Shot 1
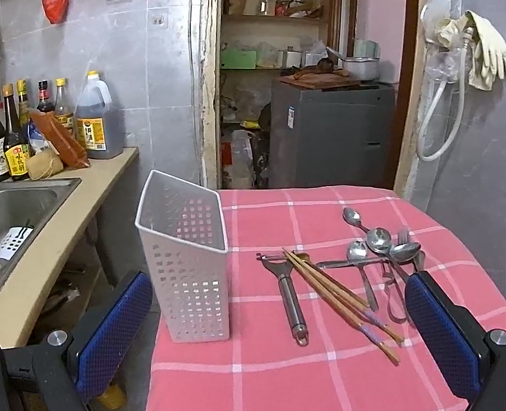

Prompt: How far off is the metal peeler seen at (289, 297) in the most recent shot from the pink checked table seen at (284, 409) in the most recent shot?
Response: Roughly 15.9 cm.

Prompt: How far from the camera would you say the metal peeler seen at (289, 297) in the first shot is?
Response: Around 37.9 cm.

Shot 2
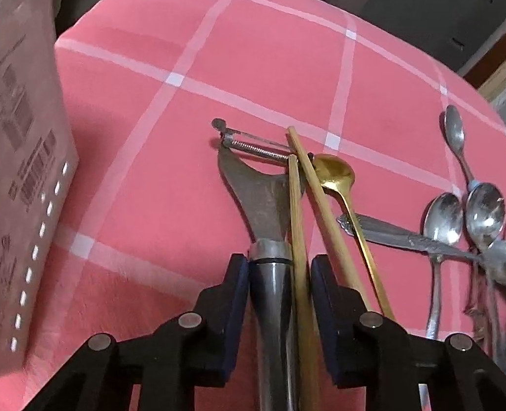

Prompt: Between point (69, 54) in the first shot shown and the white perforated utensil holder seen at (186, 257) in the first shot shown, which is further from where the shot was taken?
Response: That would be point (69, 54) in the first shot shown.

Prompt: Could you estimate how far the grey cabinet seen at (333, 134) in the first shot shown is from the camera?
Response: 130.1 cm, roughly.

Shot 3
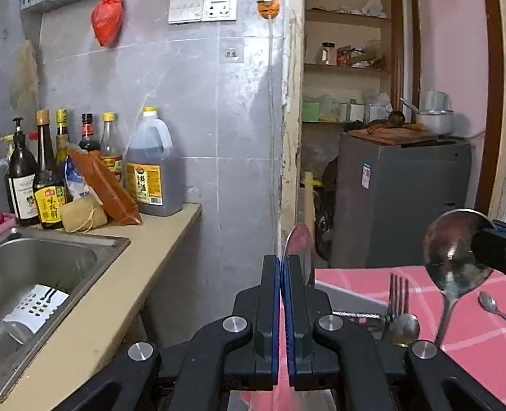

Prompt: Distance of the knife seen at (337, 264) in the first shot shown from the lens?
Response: 44.4 cm.

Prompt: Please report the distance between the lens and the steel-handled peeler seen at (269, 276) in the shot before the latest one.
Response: I'd estimate 11.4 cm.

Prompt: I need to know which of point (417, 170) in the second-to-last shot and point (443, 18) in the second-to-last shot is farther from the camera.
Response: That's point (443, 18) in the second-to-last shot.

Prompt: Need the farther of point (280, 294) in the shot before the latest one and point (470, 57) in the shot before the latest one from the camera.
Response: It would be point (470, 57) in the shot before the latest one.

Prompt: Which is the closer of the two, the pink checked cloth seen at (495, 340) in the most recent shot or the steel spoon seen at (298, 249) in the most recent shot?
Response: The steel spoon is nearer the lens.

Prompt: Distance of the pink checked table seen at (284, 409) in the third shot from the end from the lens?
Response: It's roughly 24.2 cm from the lens.

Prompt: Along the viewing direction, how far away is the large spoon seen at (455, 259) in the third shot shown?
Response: Approximately 12.5 cm.

